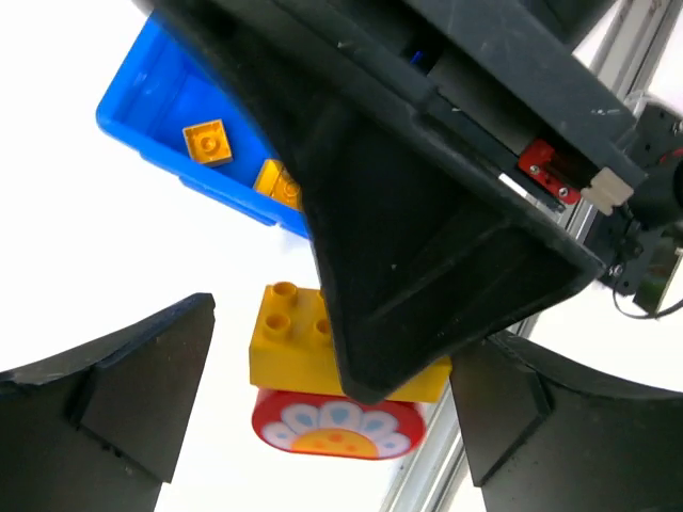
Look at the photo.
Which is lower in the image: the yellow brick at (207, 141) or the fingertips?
the fingertips
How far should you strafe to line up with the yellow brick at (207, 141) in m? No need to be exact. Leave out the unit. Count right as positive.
-0.11
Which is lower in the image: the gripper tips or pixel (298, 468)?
pixel (298, 468)
